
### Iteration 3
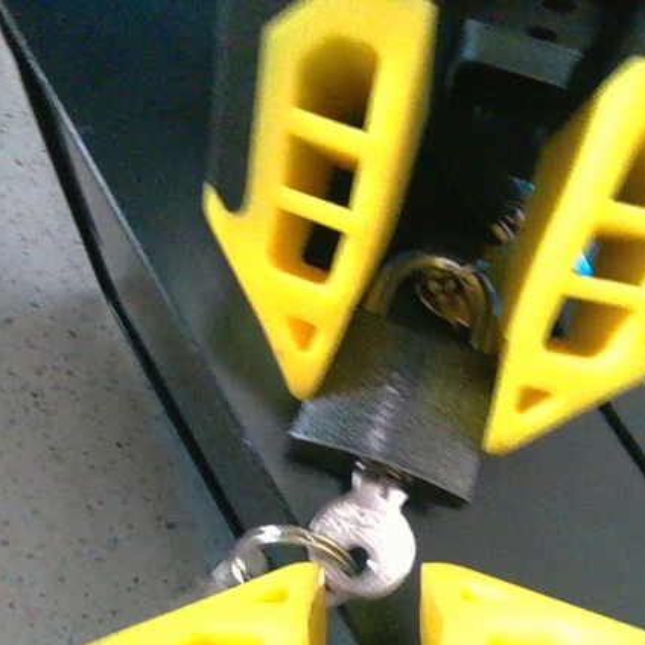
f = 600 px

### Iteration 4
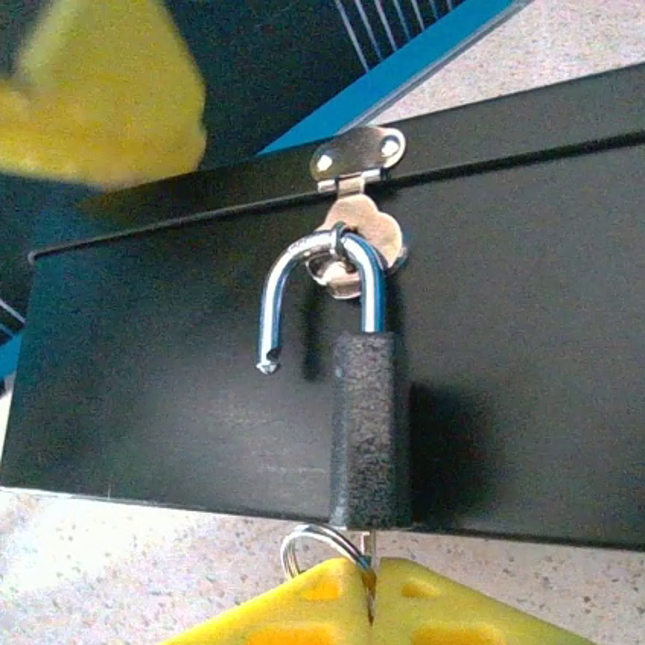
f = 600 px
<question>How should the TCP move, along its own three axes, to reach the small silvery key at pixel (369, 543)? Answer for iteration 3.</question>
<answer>left 0.0 inches, up 0.2 inches, forward 0.2 inches</answer>
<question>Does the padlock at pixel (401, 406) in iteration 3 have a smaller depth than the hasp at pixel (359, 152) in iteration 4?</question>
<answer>yes</answer>
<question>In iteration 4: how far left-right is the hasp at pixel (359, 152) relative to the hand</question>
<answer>left 0.1 inches</answer>
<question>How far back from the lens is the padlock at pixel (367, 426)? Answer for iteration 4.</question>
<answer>3.5 inches</answer>
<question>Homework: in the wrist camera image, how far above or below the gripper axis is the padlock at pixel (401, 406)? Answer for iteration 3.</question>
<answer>up 0.9 inches</answer>
